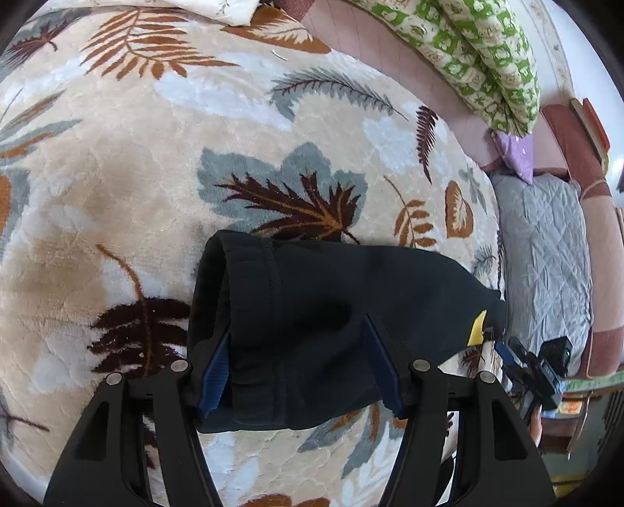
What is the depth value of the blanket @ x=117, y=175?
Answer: Roughly 0.107 meters.
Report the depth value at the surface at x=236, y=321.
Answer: Roughly 0.102 meters.
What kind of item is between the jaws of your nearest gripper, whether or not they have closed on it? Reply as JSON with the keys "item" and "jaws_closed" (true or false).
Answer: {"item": "folded garment", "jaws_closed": false}
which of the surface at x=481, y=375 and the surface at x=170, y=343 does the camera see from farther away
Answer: The surface at x=170, y=343.
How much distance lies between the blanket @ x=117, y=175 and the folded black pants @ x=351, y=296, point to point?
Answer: Roughly 0.161 meters.
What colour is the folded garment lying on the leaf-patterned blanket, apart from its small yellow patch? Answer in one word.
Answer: Black
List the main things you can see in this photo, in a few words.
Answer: Leaf-patterned blanket, folded garment, green-and-white fabric, purple item, grey quilted item, gripper jaws
